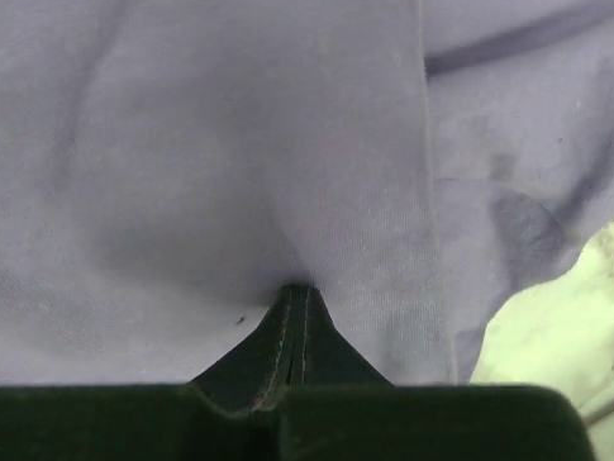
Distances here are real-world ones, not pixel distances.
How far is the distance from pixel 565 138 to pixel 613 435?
7.36 inches

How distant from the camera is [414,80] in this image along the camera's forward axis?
11.7cm

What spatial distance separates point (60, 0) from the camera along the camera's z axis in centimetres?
9.5

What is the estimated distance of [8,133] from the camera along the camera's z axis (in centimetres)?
10.7

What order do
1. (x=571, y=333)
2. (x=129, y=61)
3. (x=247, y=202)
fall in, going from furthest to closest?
1. (x=571, y=333)
2. (x=247, y=202)
3. (x=129, y=61)

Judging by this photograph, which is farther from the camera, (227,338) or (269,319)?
(227,338)

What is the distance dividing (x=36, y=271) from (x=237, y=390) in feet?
0.259

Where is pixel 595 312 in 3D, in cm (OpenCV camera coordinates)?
(12.1, 3.4, 20.4)

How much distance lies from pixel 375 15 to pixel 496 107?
4.2cm

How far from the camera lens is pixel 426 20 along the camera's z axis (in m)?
0.113

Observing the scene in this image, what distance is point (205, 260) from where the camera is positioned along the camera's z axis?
5.36 inches

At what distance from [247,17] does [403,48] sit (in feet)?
0.116

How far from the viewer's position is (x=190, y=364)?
16.0 centimetres

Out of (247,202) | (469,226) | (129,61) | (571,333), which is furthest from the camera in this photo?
(571,333)

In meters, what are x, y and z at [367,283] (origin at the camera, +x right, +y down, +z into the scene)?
(0.018, 0.016, 0.148)

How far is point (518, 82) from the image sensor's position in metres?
0.124

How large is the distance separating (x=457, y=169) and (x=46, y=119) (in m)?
0.103

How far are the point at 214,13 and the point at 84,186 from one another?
0.164 ft

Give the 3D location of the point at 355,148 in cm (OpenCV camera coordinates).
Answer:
(1.2, -2.0, 12.4)

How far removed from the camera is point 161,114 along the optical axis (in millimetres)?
112

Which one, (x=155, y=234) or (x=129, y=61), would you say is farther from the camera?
(x=155, y=234)

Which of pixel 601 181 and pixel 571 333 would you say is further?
pixel 571 333

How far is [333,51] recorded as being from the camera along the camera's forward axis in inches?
4.33
